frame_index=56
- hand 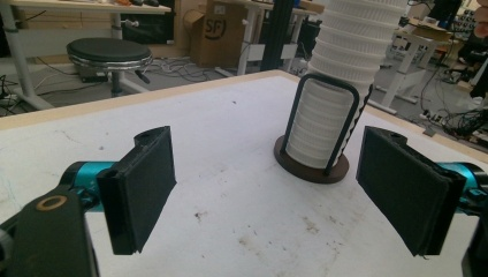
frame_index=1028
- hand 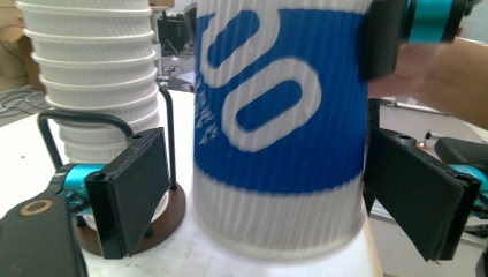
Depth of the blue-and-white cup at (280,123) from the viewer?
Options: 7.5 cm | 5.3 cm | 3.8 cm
7.5 cm
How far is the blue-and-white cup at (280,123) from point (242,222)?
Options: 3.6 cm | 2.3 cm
3.6 cm
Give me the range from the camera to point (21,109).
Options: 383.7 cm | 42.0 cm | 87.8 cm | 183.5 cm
183.5 cm
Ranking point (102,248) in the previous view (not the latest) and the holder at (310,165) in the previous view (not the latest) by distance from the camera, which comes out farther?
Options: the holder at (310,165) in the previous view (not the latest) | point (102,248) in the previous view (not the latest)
the holder at (310,165) in the previous view (not the latest)
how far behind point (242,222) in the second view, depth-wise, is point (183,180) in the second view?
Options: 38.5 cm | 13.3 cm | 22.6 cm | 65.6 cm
22.6 cm
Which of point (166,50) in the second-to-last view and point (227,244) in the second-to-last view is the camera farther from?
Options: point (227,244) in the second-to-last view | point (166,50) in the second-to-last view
point (166,50) in the second-to-last view
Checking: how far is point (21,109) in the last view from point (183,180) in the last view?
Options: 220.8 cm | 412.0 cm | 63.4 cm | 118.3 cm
220.8 cm
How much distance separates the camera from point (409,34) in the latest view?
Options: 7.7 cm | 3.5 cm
7.7 cm
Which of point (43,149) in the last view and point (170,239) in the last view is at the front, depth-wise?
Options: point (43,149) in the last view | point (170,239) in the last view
point (170,239) in the last view
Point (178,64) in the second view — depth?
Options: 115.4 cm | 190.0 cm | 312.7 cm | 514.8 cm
312.7 cm
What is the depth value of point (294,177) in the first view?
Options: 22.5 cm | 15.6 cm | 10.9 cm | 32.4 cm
32.4 cm
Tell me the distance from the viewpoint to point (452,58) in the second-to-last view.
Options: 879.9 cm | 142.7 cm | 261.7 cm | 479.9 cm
479.9 cm
